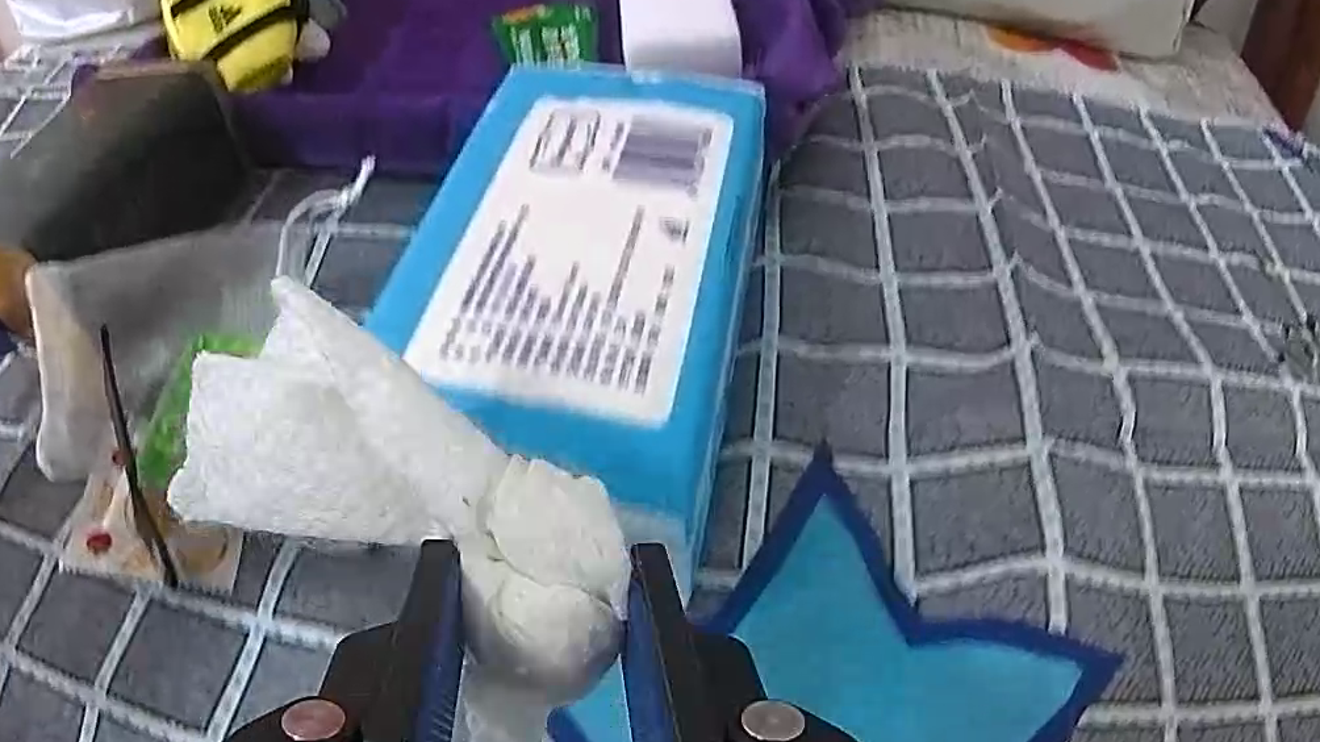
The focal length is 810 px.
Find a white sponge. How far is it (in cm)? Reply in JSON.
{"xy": [679, 11], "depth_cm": 32.8}
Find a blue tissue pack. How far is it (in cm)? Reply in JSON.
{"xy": [593, 267], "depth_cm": 20.3}
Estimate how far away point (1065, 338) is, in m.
0.23
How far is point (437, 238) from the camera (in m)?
0.22
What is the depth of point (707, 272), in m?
0.20
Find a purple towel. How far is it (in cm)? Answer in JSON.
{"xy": [472, 29], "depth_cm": 40.3}
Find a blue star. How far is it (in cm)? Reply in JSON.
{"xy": [842, 688], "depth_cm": 17.9}
